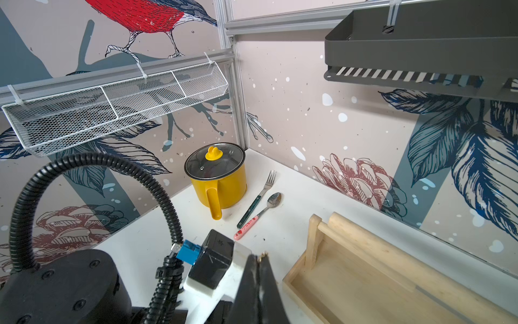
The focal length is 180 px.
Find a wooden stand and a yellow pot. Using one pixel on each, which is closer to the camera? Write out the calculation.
Wooden stand: at (355, 280), depth ≈ 36.3 cm
Yellow pot: at (214, 165), depth ≈ 48.8 cm
Compare the depths: 36.3 < 48.8
Closer: wooden stand
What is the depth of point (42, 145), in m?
0.336
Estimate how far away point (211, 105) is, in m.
0.669
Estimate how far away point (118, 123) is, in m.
0.425
